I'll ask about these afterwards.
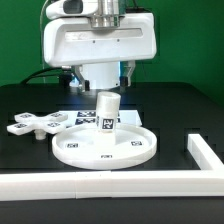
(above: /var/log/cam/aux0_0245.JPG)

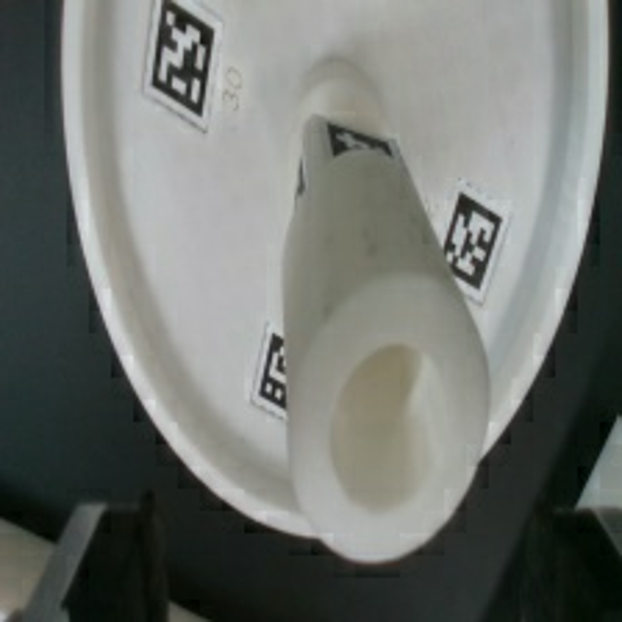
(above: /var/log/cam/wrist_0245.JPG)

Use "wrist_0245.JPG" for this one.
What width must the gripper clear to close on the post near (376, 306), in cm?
3.9
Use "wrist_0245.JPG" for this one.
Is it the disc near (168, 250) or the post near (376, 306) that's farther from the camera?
disc
